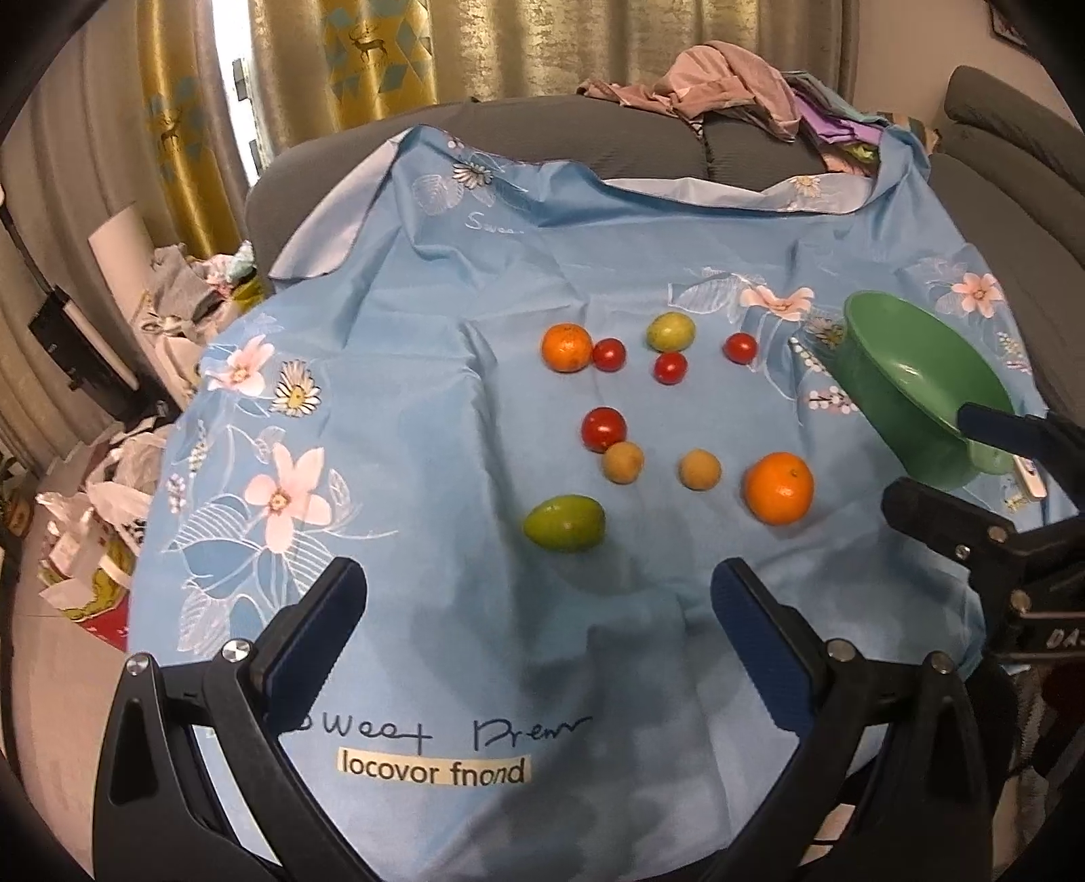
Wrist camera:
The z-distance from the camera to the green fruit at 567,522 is 21.8cm.
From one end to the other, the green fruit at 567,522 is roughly 4.5cm.
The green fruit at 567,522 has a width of 3.0cm.
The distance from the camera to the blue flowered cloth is 16.8cm.
